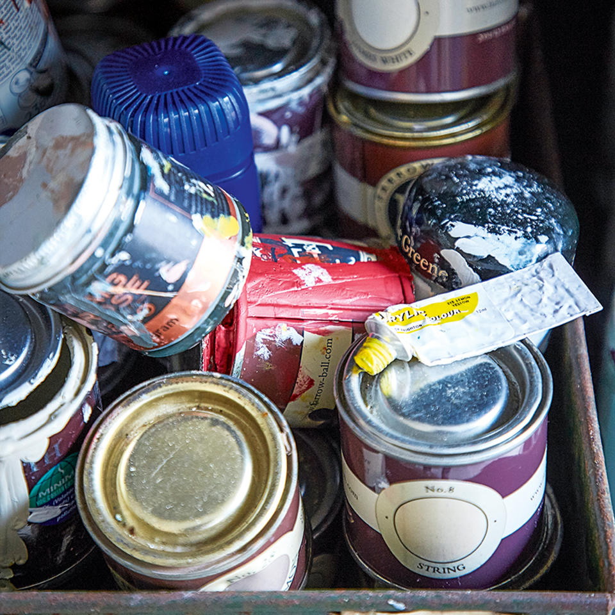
Operator: The metal paint tin at pixel (444, 465) — depth? Give it in centimetres. Number only.
Robot: 29.1
Operator: Does the metallic gold lid at pixel (186, 473) sit beyond the 70cm mark from the camera?
Robot: No.
Operator: What depth does the camera see the squeezed paint tube at pixel (477, 316) at? Give it in centimetres. Number only.
Robot: 32.1
Operator: Find out if the red painted can at pixel (303, 318) is farther than 24cm from the camera
Robot: Yes.
Operator: Find the depth of the surface at (450, 204). Give it in centimetres. Number only.
Robot: 34.2
Operator: Between the surface at (25, 497) and the surface at (330, 493), what's closest to the camera?
Robot: surface at (25, 497)
Operator: Looking at this photo, what's the depth of the surface at (476, 307)? Give it in centimetres. Number only.
Robot: 32.3
Operator: How far do you reckon the squeezed paint tube at pixel (477, 316) is from the metallic gold lid at pixel (186, 473)? Give it in centimetres. Number only.
Robot: 9.2
